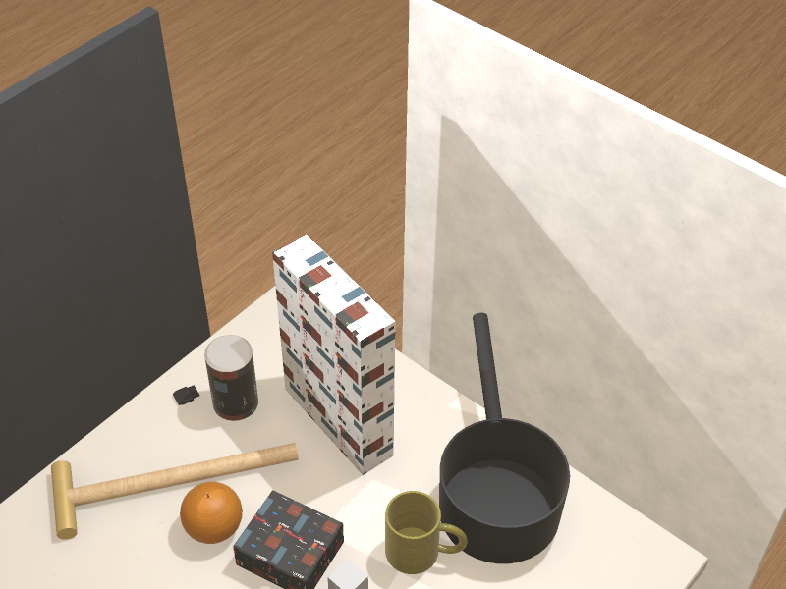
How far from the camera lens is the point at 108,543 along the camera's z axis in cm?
162.0

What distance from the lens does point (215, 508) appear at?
157.4 cm

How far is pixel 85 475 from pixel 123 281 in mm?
428

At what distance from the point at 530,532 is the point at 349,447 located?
0.285m

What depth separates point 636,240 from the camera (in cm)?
181.4

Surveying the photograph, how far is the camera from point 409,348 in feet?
8.009

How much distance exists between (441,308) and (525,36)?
1.824 m

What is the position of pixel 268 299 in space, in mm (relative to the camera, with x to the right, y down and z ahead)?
(-195, 8, 1912)

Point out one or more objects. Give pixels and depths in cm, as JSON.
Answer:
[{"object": "box", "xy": [289, 543], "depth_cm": 156.6}]

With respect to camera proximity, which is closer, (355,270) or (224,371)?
(224,371)

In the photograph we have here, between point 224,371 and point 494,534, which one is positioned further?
point 224,371

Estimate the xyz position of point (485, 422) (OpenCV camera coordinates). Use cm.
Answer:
(12.5, 17.3, 164.3)

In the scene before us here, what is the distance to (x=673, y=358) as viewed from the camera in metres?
1.913

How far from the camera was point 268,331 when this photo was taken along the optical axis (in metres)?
1.869

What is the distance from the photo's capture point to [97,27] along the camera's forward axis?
3.875m

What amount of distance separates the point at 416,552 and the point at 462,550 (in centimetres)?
6.7

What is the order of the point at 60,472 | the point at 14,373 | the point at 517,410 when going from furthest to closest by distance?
the point at 517,410
the point at 14,373
the point at 60,472

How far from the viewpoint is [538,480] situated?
5.534ft
